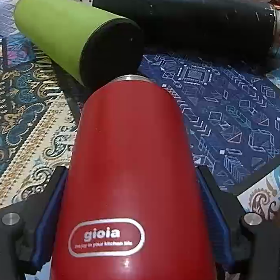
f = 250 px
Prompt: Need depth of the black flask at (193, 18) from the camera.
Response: about 20.6 cm

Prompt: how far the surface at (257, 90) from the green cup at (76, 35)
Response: about 16.5 cm

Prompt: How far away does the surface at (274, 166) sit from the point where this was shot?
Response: about 15.5 cm

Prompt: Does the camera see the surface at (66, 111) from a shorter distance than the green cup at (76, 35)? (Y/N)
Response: N

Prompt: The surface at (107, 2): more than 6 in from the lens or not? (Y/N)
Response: Y

